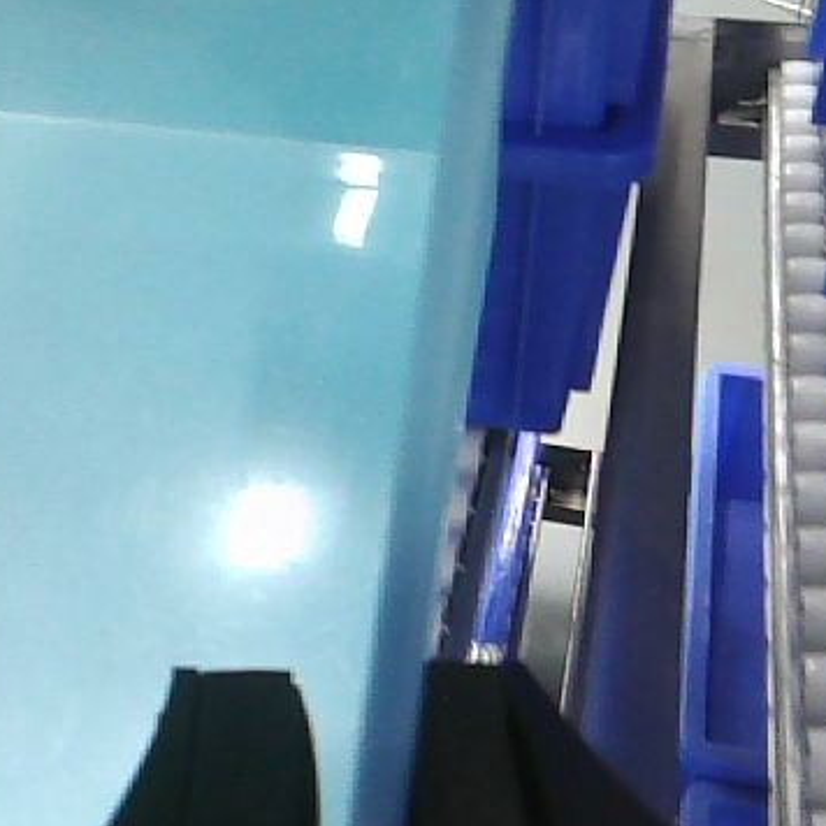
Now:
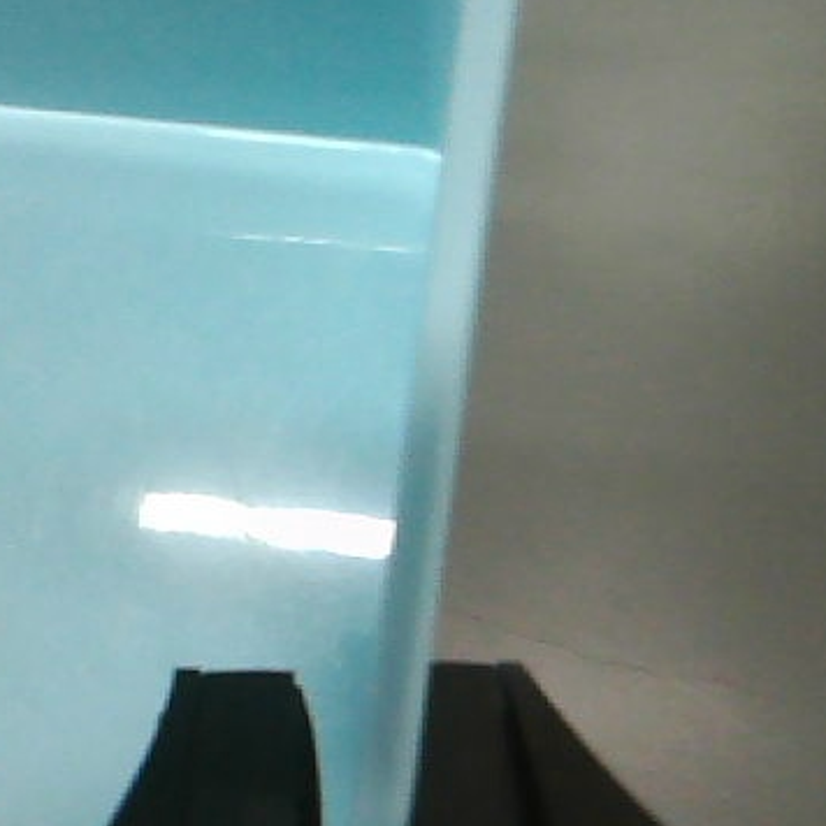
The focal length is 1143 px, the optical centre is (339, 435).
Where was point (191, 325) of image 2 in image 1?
[185, 281]
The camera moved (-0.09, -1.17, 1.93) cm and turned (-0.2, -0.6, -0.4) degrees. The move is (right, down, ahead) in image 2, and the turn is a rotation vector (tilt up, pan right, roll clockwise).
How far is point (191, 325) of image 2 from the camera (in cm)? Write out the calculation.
Match in image 1: (185, 281)
Lens distortion: small
Corrected for the turn = (185, 281) rotated by (0.2, 0.6, 0.4) degrees = (198, 276)
Parallax in y = 276 - 325 = -49 px
Pixels from centre = 276 - 435 = -159 px
Depth = (focal length * move down - pixels from centre * move ahead) / parallax = (1143 * (-1.17) - (-159) * 1.93) / (-49) = (-1337.31 - (-306.87)) / (-49) = -1030.44 / (-49) = 21.0 cm
